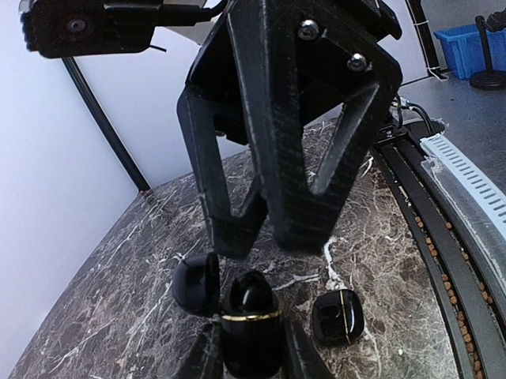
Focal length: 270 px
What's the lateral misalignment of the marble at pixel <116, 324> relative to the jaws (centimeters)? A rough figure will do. 20 centimeters to the left
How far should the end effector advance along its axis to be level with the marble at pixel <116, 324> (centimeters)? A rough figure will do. 17 centimeters
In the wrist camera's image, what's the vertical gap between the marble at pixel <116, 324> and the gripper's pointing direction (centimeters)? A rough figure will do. 24 centimeters down
